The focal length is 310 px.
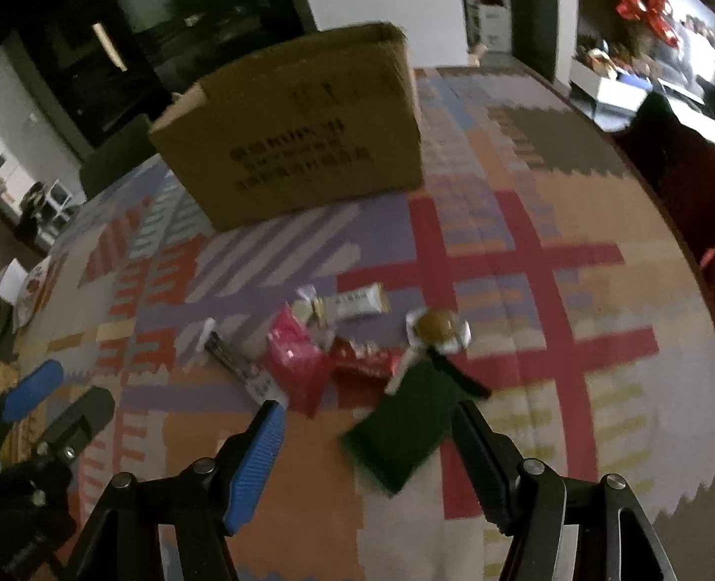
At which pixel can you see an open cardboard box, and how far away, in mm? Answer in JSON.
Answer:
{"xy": [304, 128], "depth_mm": 227}

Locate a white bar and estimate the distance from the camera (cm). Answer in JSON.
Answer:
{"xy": [359, 302], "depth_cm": 23.0}

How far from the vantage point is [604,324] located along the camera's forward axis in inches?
7.15

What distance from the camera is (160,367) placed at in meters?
0.257

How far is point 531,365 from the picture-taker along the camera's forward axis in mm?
183

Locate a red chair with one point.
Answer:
(713, 218)

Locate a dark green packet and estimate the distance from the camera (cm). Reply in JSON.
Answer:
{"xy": [409, 427], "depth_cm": 17.3}

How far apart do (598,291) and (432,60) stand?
2.367 feet

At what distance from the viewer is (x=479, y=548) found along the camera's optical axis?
12.9cm

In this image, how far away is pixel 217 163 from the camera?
247 mm

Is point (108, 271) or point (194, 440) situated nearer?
point (194, 440)

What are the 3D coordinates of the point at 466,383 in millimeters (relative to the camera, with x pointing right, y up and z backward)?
(69, -58, -180)

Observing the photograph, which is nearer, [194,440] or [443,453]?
[443,453]

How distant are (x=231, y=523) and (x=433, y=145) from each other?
1.234ft

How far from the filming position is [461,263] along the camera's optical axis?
0.238 m

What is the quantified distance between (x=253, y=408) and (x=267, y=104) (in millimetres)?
237

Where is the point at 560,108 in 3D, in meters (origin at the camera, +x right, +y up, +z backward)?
(0.313, 0.300, -0.344)

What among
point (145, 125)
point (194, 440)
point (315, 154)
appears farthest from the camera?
point (145, 125)

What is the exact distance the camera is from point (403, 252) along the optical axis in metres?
0.256

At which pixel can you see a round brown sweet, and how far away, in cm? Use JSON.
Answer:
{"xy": [436, 327], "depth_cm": 20.3}

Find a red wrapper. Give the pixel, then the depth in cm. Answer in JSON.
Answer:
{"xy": [364, 365], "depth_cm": 19.3}

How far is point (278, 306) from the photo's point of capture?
0.841 feet

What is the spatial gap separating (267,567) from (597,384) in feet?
0.898
